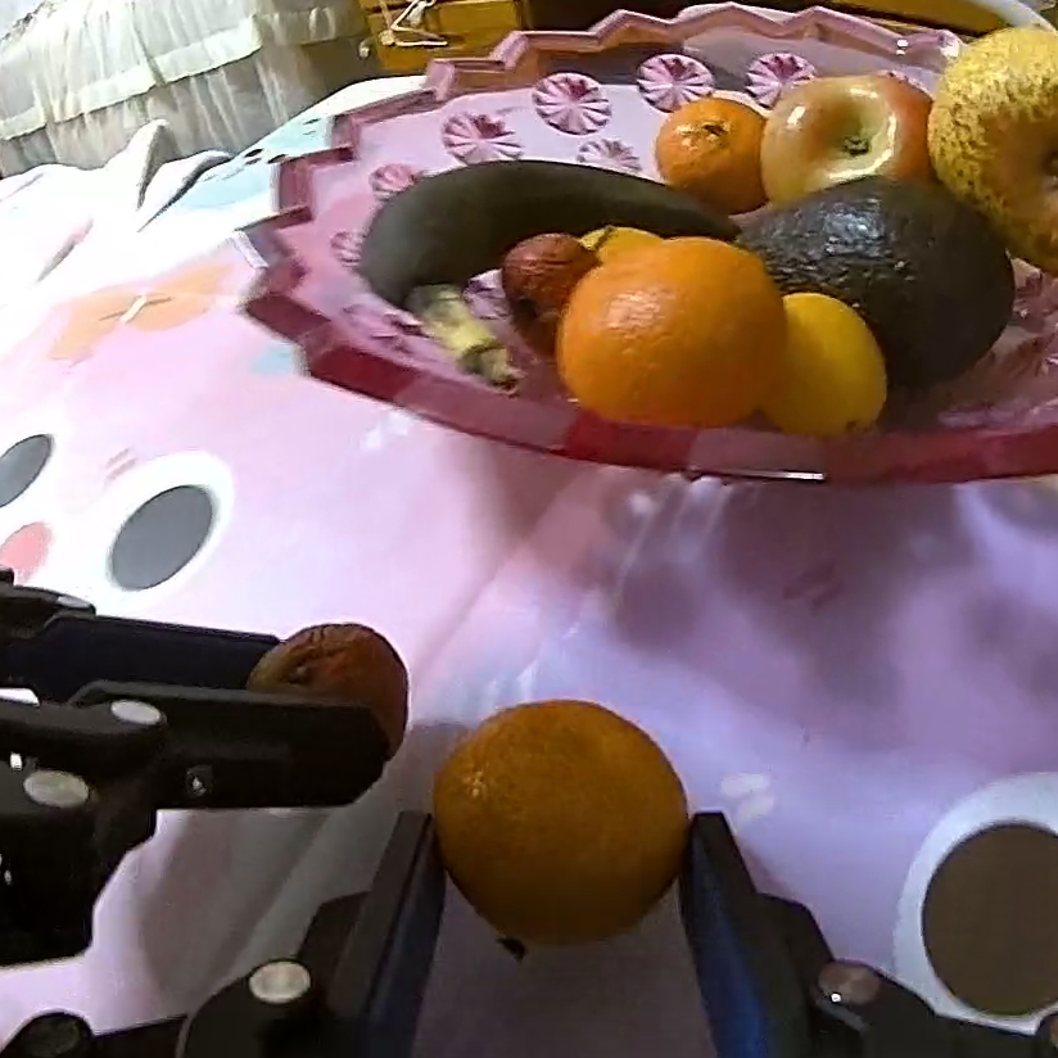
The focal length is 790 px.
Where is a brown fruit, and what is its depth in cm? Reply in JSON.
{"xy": [347, 663], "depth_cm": 13.6}
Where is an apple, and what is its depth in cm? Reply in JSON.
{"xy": [831, 130], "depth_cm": 18.9}
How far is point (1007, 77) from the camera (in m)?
0.126
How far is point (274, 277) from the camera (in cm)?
15.7
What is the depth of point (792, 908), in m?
0.093
